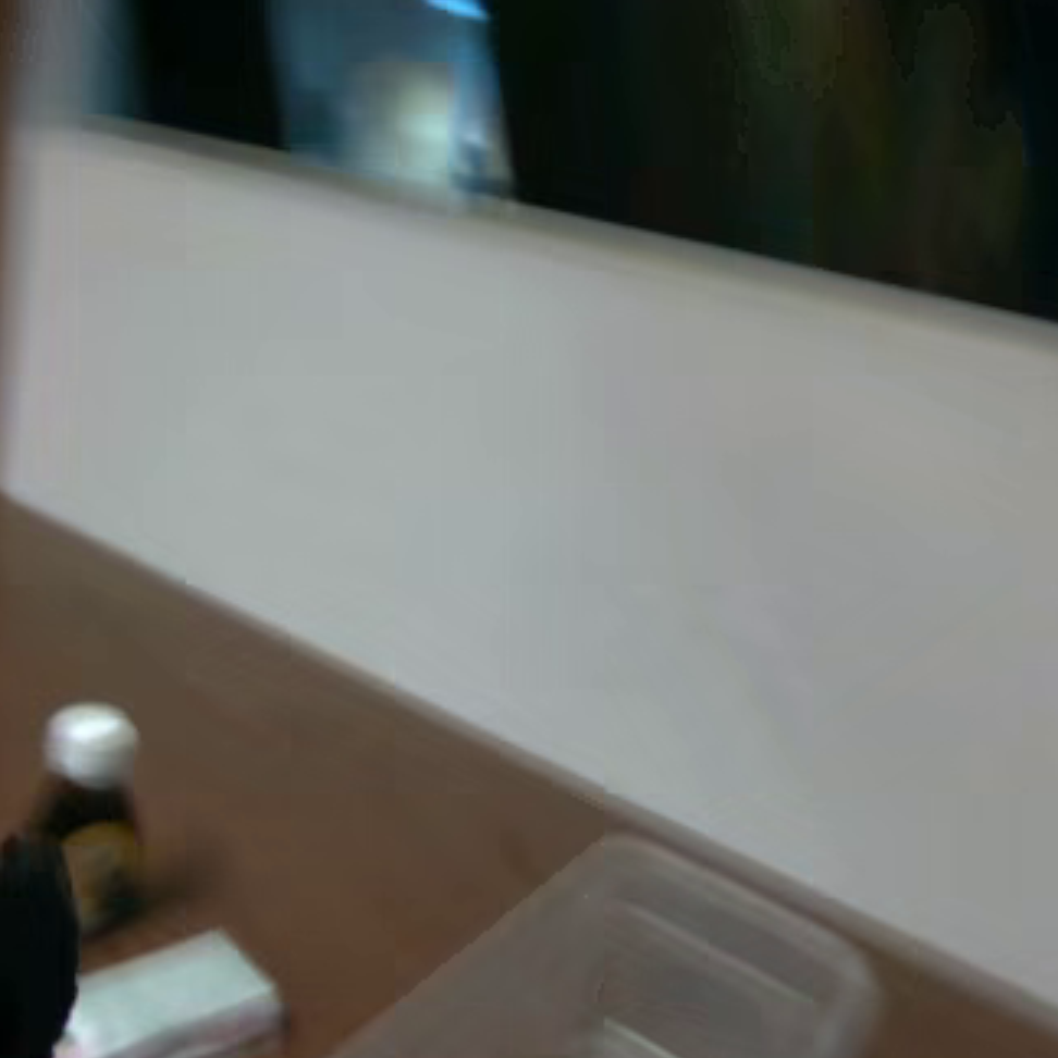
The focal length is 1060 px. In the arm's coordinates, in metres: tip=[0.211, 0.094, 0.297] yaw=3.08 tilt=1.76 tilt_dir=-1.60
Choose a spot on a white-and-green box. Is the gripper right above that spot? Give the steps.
White-and-green box: pixel (164, 1020)
Where the gripper would land: below the picture
Error right in the picture ≈ -0.136 m
Error up in the picture ≈ 0.287 m
Picture right, in the arm's axes = (cos(yaw), sin(yaw)) = (cos(3.08), sin(3.08)) = (-0.998, 0.062)
Picture up, in the arm's axes = (-sin(yaw), cos(yaw)) = (-0.062, -0.998)
Move = error right × picture right + error up × picture up = -0.136 × (-0.998, 0.062) + 0.287 × (-0.062, -0.998) = (0.118, -0.295) m
Goal = tip + move = (0.211, 0.094) + (0.118, -0.295) = (0.329, -0.201) m
Distance to move = √(0.118² + (-0.295)²) = 0.318 m
Lined up (within 0.02 m)? 0.318 ≥ 0.02, so no
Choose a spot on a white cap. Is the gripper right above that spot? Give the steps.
White cap: pixel (93, 742)
Where the gripper would land: below the picture
Error right in the picture ≈ -0.199 m
Error up in the picture ≈ 0.348 m
Picture right, in the arm's axes = (cos(yaw), sin(yaw)) = (cos(3.08), sin(3.08)) = (-0.998, 0.062)
Picture up, in the arm's axes = (-sin(yaw), cos(yaw)) = (-0.062, -0.998)
Move = error right × picture right + error up × picture up = -0.199 × (-0.998, 0.062) + 0.348 × (-0.062, -0.998) = (0.177, -0.360) m
Goal = tip + move = (0.211, 0.094) + (0.177, -0.360) = (0.388, -0.266) m
Distance to move = √(0.177² + (-0.360)²) = 0.401 m
Lined up (within 0.02 m)? 0.401 ≥ 0.02, so no
